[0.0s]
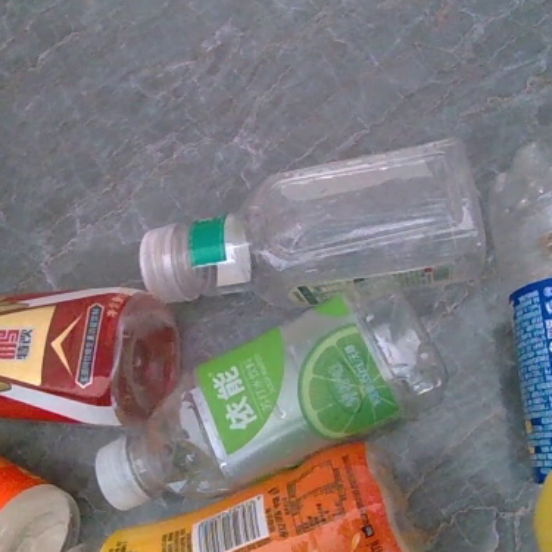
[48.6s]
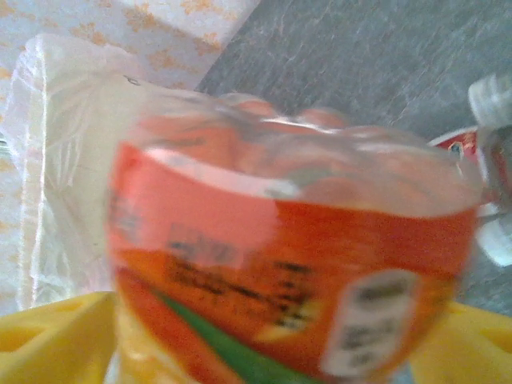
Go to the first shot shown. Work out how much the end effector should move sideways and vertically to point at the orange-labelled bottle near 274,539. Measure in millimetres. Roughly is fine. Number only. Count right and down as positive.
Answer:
[9, 112]
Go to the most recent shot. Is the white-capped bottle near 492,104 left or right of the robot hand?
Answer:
right
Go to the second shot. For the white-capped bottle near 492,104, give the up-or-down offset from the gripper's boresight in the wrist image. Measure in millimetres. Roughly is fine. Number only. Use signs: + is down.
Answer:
-30
